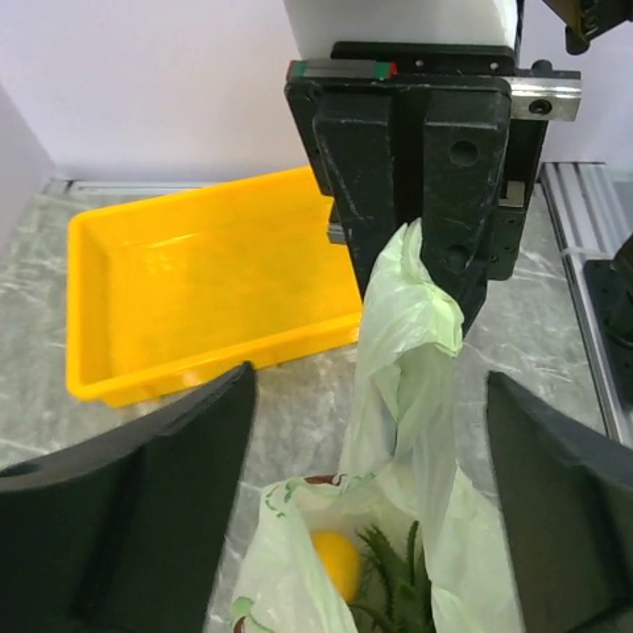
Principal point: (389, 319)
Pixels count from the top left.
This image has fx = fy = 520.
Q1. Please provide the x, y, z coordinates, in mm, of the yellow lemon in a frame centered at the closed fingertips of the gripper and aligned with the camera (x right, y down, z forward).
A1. -33, 162, 235

